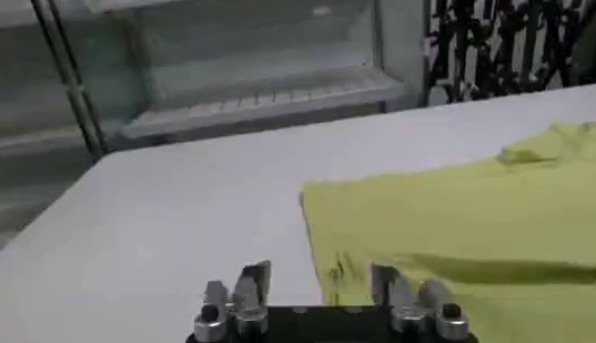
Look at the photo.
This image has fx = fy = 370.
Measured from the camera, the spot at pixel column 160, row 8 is 135.3 centimetres away.
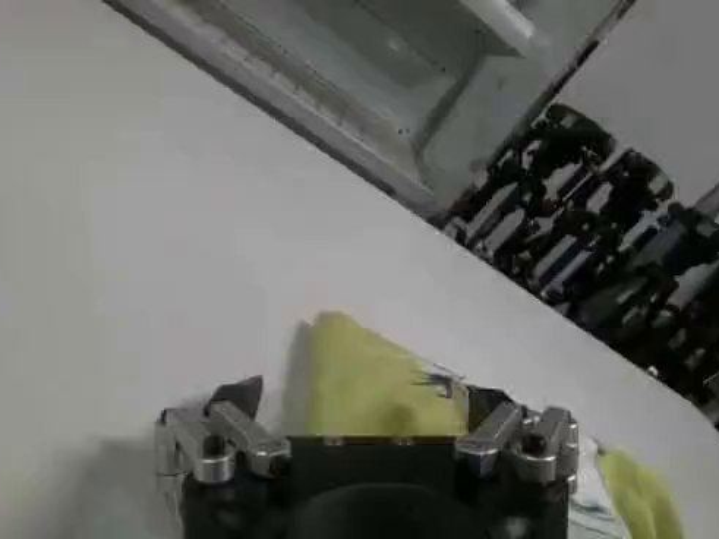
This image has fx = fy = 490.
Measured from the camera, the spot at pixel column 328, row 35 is 126.3 centimetres away.
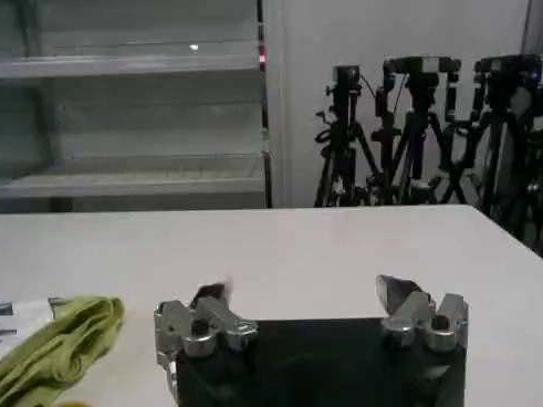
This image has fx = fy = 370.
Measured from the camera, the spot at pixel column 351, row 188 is 115.0 centimetres away.
